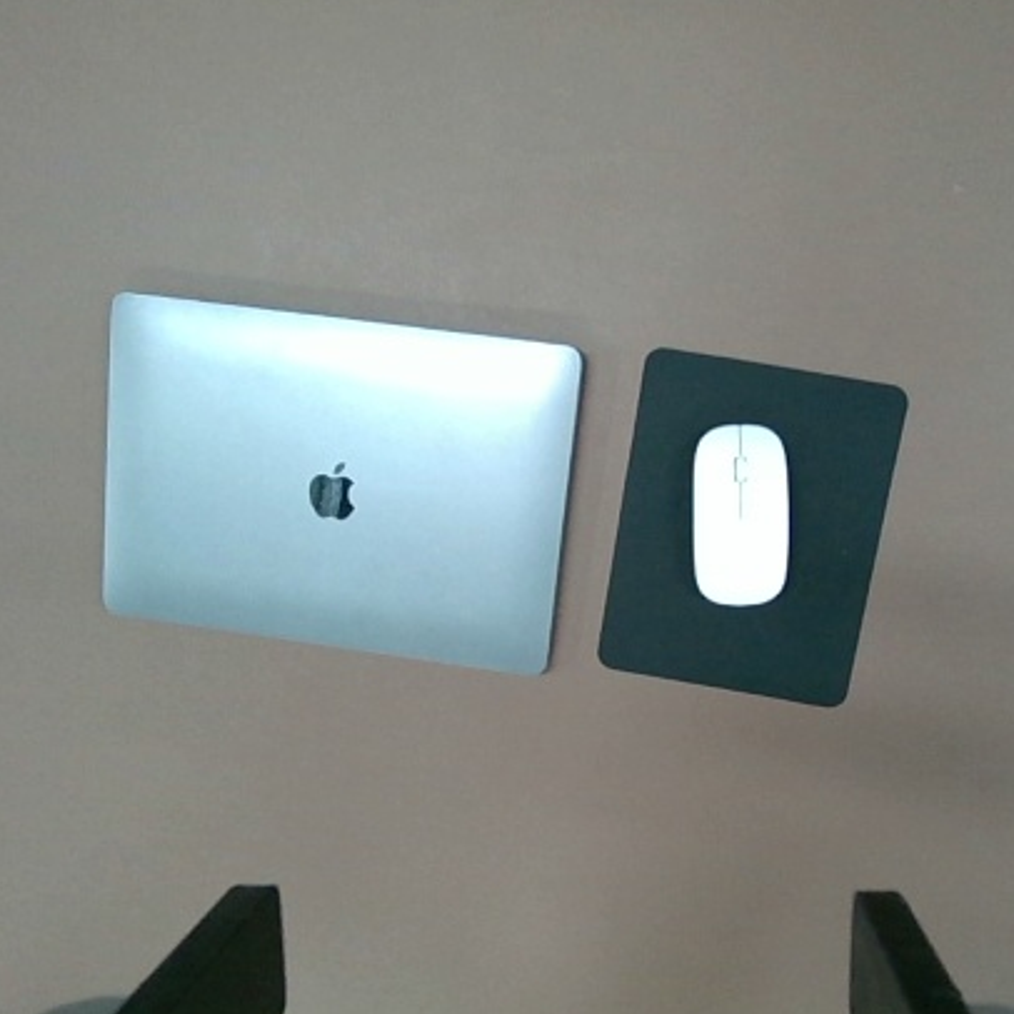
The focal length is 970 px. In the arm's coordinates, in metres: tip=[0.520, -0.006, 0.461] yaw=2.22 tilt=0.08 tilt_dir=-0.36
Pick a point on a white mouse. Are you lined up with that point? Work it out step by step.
White mouse: at (738, 470)
Where the gripper would land: (662, 575)
Gap right in the picture ≈ 0.048 m
Gap up in the picture ≈ 0.067 m
Picture right, in the arm's axes = (cos(yaw), sin(yaw)) = (cos(2.22), sin(2.22)) = (-0.605, 0.797)
Picture up, in the arm's axes = (-sin(yaw), cos(yaw)) = (-0.797, -0.605)
Move = gap right * picture right + gap up * picture up = 0.048 * (-0.605, 0.797) + 0.067 * (-0.797, -0.605) = (-0.082, -0.002) m
Goal = tip + move = (0.520, -0.006) + (-0.082, -0.002) = (0.438, -0.008) m
Length of the move = sqrt((-0.082)^2 + (-0.002)^2) = 0.082 m
Lined up (within 0.02 m)? 0.082 >= 0.02, so no
